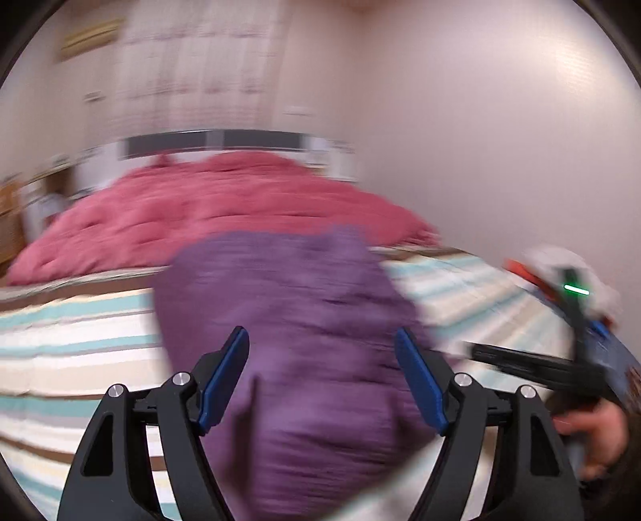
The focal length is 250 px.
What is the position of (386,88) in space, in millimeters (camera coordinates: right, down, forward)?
(675, -1830, 1940)

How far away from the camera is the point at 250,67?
176.4 cm

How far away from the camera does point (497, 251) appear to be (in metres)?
1.30

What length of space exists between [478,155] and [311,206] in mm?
1246

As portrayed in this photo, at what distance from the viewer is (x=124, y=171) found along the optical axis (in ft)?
5.43

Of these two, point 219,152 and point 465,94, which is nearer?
point 465,94

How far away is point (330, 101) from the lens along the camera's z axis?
2.30 meters

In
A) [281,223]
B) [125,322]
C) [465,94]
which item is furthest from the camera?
[465,94]

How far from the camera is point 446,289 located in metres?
0.61

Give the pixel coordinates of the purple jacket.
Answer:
(297, 360)

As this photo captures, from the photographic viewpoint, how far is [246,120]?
2046 millimetres

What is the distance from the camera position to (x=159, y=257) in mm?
571

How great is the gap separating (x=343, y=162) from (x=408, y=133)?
0.96 m

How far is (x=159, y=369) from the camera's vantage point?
9.68 inches

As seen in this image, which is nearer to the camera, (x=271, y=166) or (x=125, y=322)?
(x=125, y=322)

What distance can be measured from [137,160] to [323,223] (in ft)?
6.73

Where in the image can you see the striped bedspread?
(76, 345)

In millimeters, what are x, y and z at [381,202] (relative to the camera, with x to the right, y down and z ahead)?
(328, -364, 1264)

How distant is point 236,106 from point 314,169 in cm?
107.7
